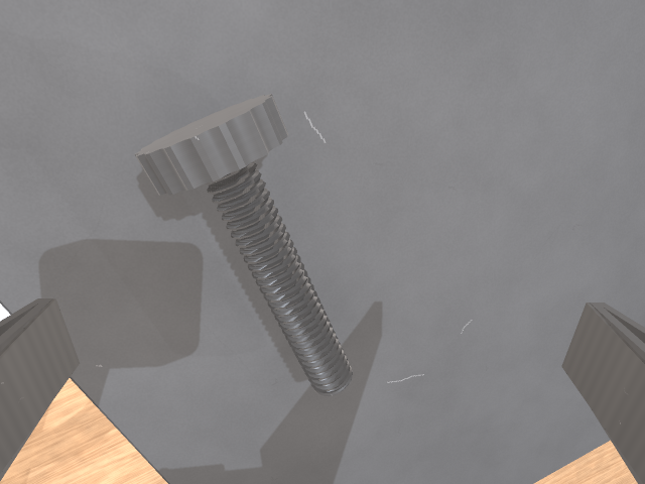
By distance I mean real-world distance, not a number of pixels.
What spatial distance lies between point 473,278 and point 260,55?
121 mm

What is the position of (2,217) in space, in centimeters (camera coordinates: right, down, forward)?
(-9.3, -0.7, 11.9)

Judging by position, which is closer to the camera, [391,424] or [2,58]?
[2,58]

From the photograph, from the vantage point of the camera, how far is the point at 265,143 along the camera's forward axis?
0.10 m

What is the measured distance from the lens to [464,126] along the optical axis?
0.15 metres

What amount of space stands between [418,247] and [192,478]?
136 mm

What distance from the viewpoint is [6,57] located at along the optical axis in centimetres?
10.5

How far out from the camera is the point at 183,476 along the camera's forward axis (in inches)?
6.75

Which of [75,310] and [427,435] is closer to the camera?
[75,310]

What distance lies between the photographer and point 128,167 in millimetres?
122

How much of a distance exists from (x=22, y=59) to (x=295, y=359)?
130 mm

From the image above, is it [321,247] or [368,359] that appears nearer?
[321,247]

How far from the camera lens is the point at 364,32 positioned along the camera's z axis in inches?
4.95

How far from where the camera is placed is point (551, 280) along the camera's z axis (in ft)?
0.61

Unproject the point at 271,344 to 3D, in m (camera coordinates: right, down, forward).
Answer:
(-0.020, 0.040, 0.159)

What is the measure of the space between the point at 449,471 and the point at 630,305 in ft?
0.42

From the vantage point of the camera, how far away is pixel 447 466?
0.21m
